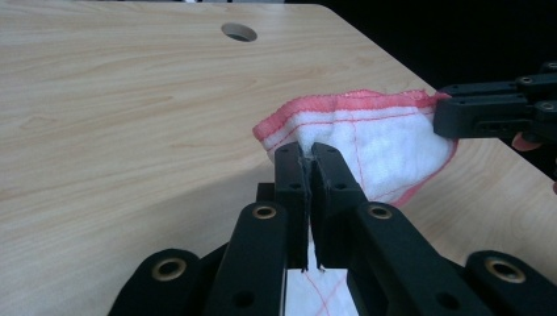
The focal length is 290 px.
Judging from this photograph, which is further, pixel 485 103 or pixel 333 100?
pixel 485 103

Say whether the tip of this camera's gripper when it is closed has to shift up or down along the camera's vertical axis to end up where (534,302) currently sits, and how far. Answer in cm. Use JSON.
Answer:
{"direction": "down", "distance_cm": 1.7}

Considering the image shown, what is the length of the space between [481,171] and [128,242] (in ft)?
1.224

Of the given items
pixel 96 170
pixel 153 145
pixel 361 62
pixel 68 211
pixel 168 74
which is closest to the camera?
pixel 68 211

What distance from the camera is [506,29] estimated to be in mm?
506

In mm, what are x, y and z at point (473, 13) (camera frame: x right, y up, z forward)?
(363, 269, 527)

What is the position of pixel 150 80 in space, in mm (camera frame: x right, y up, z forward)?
(-125, 75, 276)

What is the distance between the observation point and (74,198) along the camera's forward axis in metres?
0.183

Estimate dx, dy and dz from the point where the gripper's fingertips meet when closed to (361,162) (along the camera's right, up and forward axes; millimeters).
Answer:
(28, 6, 16)

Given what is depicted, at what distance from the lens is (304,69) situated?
37.5cm

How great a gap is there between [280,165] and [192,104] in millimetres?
204

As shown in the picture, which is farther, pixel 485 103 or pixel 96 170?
pixel 96 170

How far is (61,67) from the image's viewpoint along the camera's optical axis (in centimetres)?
25.5

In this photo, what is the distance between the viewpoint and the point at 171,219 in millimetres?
193

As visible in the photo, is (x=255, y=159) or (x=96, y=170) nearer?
(x=96, y=170)

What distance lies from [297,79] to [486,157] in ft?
0.858

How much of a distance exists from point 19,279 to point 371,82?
0.408 m

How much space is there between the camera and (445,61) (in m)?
0.578

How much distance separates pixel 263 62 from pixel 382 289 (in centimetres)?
33.3

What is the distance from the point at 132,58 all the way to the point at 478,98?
0.990 feet

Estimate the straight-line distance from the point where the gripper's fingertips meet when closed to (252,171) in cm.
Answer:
12.9

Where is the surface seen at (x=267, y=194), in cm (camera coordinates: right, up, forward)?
(-0.4, -1.1, 9.0)

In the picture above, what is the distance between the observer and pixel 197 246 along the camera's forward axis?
0.608 feet

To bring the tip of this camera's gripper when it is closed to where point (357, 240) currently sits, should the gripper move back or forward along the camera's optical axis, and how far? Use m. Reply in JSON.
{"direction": "back", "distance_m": 0.045}

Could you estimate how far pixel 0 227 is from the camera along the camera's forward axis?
0.529 ft

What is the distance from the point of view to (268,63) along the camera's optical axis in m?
0.358

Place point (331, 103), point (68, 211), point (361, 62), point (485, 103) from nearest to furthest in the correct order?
1. point (331, 103)
2. point (485, 103)
3. point (68, 211)
4. point (361, 62)
